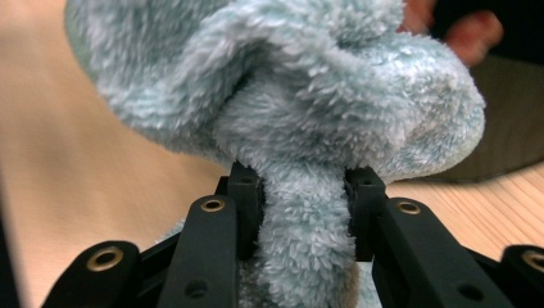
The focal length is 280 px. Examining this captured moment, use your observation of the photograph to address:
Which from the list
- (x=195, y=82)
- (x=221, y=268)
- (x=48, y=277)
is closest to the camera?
(x=221, y=268)

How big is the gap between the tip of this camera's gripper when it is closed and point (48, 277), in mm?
112

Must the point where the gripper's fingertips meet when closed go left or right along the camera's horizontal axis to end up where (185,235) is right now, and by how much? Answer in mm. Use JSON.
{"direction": "left", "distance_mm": 28}

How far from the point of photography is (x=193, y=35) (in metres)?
0.072

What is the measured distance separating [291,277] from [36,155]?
0.488 ft

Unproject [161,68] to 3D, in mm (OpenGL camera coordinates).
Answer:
(-30, 23, -75)

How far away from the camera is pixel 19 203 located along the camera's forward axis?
129 mm

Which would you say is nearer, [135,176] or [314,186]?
[314,186]

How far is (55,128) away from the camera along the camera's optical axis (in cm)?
15.3

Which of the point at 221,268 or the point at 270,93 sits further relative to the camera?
the point at 270,93

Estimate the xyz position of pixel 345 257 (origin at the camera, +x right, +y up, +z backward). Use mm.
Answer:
(20, -28, -75)

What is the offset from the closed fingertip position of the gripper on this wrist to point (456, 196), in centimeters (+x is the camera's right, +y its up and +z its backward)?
(9.5, -1.8, -4.4)

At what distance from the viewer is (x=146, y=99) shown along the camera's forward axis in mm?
77

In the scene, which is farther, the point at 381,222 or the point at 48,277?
the point at 48,277

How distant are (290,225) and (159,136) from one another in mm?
45

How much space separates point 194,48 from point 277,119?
2.8cm

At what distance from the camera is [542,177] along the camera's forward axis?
16.6cm

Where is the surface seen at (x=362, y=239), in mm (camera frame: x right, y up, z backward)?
(26, -24, -80)

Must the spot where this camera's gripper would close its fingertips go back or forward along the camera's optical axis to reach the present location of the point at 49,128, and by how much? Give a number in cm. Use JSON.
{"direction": "forward", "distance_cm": 4.0}

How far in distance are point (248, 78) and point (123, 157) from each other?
0.336ft

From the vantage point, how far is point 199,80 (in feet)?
0.238

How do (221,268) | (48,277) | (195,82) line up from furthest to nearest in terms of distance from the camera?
1. (48,277)
2. (195,82)
3. (221,268)

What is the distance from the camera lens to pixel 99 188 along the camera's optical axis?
13.7 cm

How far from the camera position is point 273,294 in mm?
71

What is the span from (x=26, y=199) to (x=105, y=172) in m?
0.035

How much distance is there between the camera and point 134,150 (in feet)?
0.490
